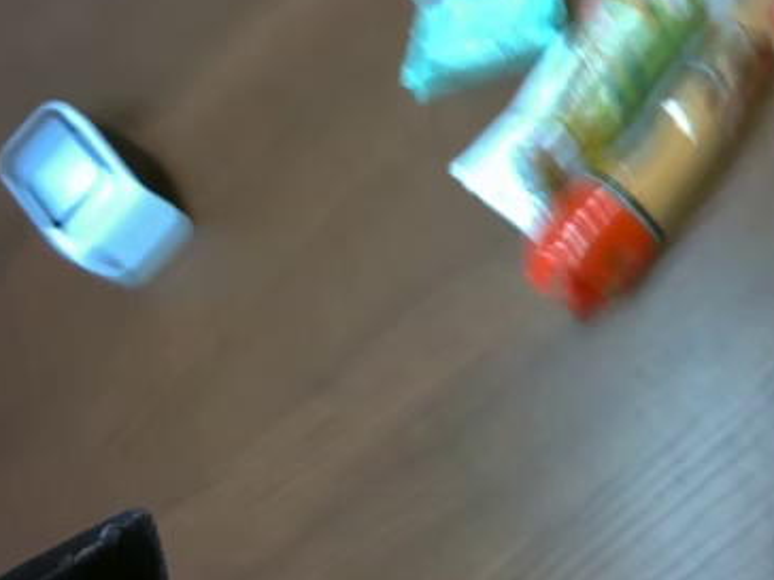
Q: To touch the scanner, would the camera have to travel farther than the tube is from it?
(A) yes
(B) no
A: (A)
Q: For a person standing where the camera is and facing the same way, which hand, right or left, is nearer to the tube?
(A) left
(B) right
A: (B)
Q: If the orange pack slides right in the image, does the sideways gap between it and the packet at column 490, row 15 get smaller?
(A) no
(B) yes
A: (A)
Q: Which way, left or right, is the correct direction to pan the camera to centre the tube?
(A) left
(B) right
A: (B)
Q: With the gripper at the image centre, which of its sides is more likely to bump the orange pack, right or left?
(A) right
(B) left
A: (A)
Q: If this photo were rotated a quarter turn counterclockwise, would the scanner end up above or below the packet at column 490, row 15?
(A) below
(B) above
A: (A)
